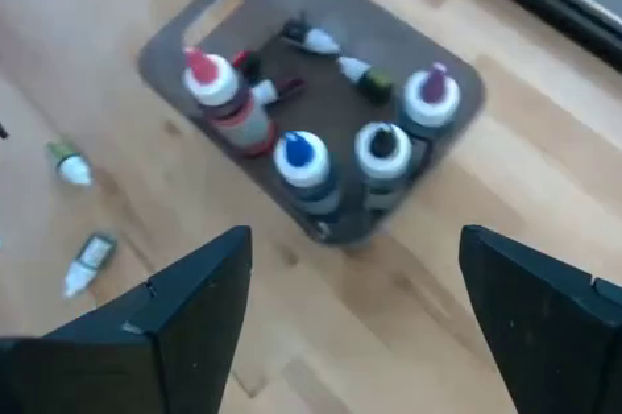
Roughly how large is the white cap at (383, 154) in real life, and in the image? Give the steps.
Actual size ≈ 2.9 cm
Endpoints: (383, 123), (383, 178)
Apparent size = 178 - 123 = 55 px
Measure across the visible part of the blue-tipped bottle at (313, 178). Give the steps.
Actual size ≈ 2.7 cm
Endpoints: (290, 191), (332, 169)
Apparent size = √((332 - 290)² + (191 - 169)²) = 47 px
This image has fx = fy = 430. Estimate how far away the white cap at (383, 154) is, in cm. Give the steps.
Distance from the camera = focal length × actual size / apparent size = 430 × 2.9 / 55 = 22.7 cm
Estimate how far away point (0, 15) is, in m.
0.41
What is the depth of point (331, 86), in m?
0.35
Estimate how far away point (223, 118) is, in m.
0.27
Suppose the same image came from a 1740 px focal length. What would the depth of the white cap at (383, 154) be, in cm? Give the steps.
Distance from the camera = focal length × actual size / apparent size = 1740 × 2.9 / 55 = 91.7 cm
